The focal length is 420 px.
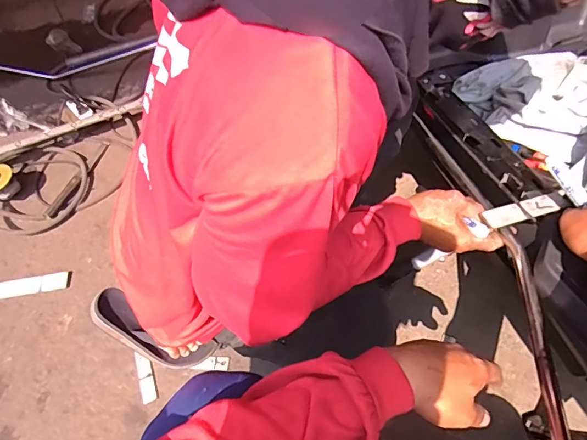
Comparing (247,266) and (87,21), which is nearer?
(247,266)

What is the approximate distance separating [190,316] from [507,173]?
45.5 centimetres

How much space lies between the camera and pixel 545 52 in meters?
0.690

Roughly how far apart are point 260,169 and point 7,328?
834 mm

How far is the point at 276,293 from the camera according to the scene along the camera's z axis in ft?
1.154

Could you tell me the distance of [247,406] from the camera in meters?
0.331

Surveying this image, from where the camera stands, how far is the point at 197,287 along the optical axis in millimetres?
431

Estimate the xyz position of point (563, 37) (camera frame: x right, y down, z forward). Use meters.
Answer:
(0.469, -0.318, 0.728)

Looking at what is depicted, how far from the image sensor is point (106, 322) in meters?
0.755

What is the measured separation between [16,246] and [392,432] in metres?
0.875

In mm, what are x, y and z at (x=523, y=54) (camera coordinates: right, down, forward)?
(379, -273, 691)

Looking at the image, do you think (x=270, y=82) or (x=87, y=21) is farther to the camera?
(x=87, y=21)

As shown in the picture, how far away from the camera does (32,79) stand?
1.349 metres

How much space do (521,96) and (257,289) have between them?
0.514 m

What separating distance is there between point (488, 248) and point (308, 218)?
1.050ft

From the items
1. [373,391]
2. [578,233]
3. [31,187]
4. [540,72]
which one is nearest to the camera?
[373,391]

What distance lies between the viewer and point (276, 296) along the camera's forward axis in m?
0.354

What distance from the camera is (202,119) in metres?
0.279

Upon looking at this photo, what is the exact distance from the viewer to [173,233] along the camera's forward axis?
1.310 ft

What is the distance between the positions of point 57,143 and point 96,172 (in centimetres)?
12.7

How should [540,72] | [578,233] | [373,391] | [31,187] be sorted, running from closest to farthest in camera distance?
[373,391]
[578,233]
[540,72]
[31,187]

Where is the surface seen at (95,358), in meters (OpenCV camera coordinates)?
(-0.379, 0.265, 0.802)
